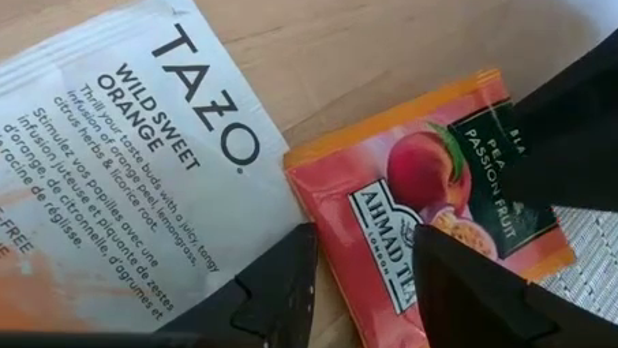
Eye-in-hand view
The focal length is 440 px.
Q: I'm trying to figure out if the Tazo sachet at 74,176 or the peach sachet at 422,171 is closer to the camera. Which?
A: The Tazo sachet.
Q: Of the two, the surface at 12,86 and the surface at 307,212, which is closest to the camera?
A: The surface at 12,86.
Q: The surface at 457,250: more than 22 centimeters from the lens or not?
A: No.
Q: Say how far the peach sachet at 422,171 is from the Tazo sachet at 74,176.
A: 8.3 centimeters.
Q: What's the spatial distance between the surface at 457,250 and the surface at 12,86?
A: 9.1 centimeters.
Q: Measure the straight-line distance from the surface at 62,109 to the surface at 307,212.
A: 5.6 centimeters.
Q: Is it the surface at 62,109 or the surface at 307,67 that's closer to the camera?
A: The surface at 62,109.
